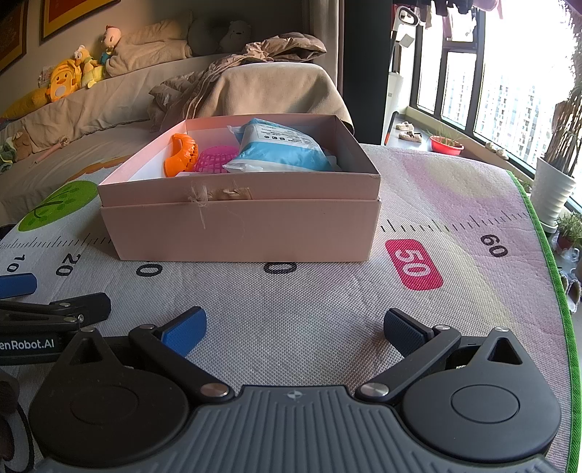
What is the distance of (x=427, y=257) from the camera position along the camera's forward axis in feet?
0.65

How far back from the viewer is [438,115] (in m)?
2.63

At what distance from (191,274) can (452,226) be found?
9.23 inches

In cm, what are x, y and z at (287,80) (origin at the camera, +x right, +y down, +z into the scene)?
(-1.5, -38.0, 53.7)

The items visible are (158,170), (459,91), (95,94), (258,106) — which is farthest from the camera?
(459,91)

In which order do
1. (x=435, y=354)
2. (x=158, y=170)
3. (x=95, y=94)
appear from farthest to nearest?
1. (x=95, y=94)
2. (x=158, y=170)
3. (x=435, y=354)

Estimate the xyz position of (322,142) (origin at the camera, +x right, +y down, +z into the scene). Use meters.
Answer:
(0.034, -0.127, 0.313)

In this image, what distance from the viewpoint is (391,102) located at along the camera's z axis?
4.173ft

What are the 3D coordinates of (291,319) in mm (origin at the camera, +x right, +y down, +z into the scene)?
(-2, 42, 155)

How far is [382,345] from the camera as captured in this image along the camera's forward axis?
0.457ft

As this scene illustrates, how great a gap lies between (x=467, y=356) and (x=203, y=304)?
14.7 centimetres

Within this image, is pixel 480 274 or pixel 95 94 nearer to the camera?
pixel 480 274

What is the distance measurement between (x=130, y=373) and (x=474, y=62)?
3073 mm

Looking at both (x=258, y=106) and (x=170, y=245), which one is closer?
(x=170, y=245)

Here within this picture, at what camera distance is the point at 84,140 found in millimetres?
892

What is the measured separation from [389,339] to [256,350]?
2.84 inches

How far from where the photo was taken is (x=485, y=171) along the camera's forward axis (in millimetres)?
309

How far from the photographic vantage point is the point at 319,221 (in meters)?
0.17

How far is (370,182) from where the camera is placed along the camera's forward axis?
0.15m

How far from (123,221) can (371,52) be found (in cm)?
112.9

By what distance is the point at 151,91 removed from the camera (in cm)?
79.4

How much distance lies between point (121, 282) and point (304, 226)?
0.466 ft

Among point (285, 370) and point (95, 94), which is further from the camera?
point (95, 94)
